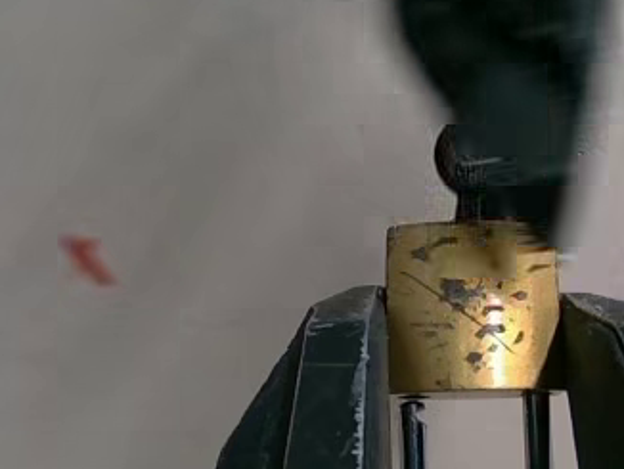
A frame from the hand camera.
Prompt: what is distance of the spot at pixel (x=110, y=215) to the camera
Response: 20 centimeters

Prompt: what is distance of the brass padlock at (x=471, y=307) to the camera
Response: 9 centimeters

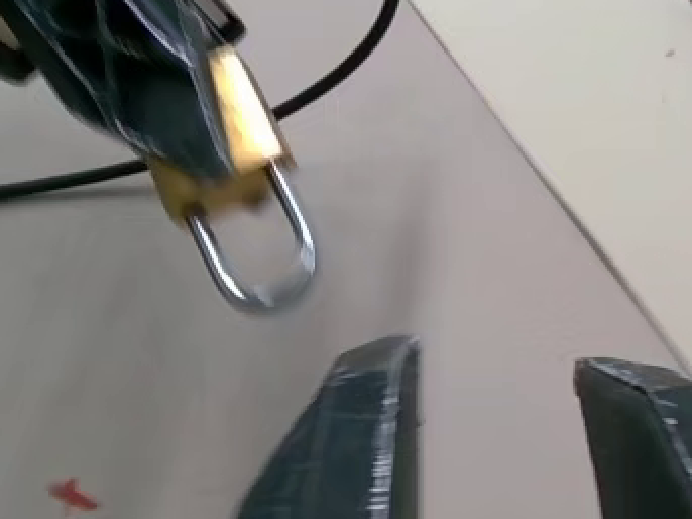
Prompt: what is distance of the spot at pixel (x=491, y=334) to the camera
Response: 29 centimeters

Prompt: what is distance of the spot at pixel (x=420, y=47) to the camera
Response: 43 centimeters

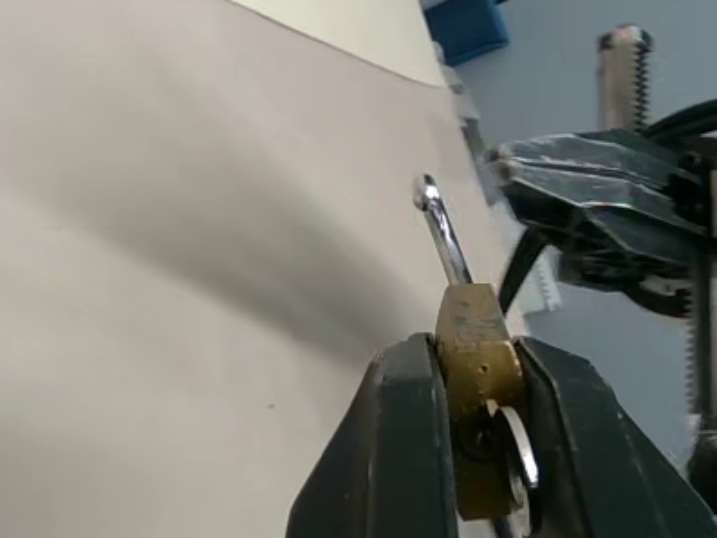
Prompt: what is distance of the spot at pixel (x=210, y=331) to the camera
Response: 26 centimeters

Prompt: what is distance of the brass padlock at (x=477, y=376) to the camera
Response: 9 centimeters

